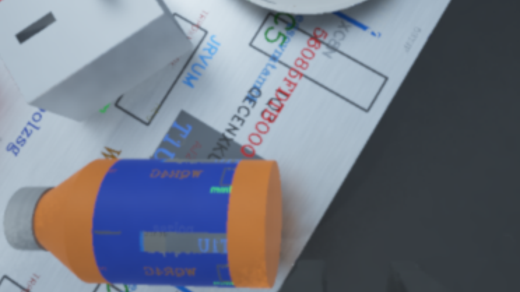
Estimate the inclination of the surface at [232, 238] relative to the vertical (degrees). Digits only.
79
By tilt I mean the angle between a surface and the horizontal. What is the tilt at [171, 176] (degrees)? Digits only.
43
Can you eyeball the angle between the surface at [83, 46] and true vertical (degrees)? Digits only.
90
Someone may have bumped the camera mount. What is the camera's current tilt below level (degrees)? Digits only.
78
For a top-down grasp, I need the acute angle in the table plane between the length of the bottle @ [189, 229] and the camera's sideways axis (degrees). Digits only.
2
